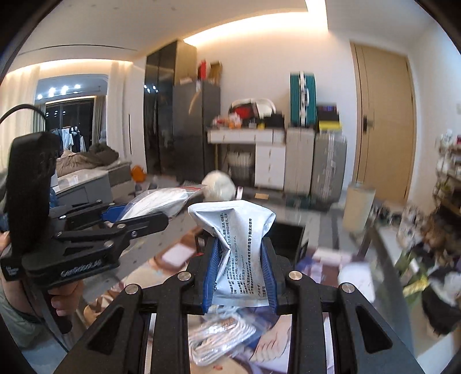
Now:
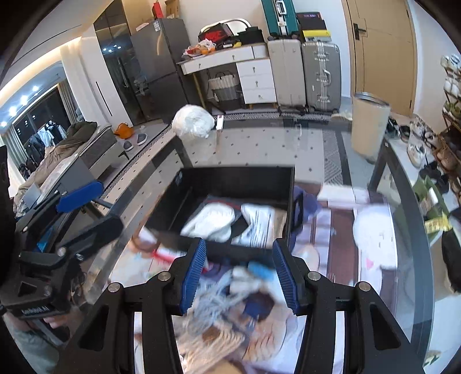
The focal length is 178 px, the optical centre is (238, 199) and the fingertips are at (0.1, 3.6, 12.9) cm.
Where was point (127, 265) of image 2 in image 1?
[147, 278]
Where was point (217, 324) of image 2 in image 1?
[234, 317]
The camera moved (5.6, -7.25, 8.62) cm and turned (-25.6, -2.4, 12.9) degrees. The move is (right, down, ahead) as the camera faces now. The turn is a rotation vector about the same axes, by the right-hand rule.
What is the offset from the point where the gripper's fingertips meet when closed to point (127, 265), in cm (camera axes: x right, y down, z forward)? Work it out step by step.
In image 1: (147, 278)
Lens distortion: significant, but it mostly cancels in the depth
Corrected for the turn = (147, 278) rotated by (25.6, 2.4, -12.9) degrees = (174, 209)
Disparity in y = 209 - 265 = -56 px
Pixels from centre = 209 - 199 = 10 px
Depth = (focal length · move down - pixels from centre · move ahead) / disparity = (178 · (-7.25) - 10 · 8.62) / (-56) = (-1290.5 - 86.2) / (-56) = -1376.7 / (-56) = 24.6 cm
Right of the camera ≈ -19.3 cm
Down from the camera ≈ 11.6 cm
Offset = (right, down, depth) - fingertips = (-19.3, 11.6, 24.6) - (0.1, 3.6, 12.9) = (-19.4, 8.0, 11.7) cm
Would the fingertips close on that exact spot? no
